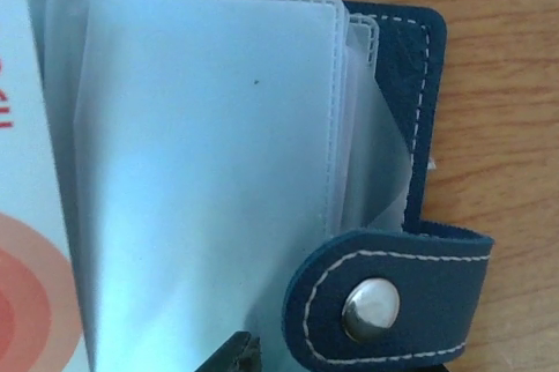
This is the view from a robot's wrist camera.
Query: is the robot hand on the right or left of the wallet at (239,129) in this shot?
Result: right
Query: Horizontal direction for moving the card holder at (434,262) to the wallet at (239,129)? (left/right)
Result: left
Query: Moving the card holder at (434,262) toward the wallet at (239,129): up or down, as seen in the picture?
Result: up
